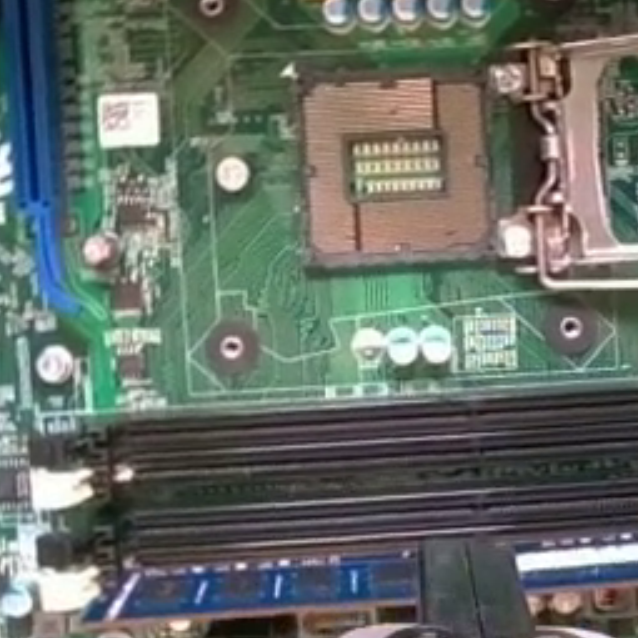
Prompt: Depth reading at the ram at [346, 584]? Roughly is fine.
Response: 20 centimetres or so.

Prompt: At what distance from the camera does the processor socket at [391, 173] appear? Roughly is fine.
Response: Maybe 22 centimetres.

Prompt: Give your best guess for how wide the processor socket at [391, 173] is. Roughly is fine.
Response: Looks like 4 centimetres.

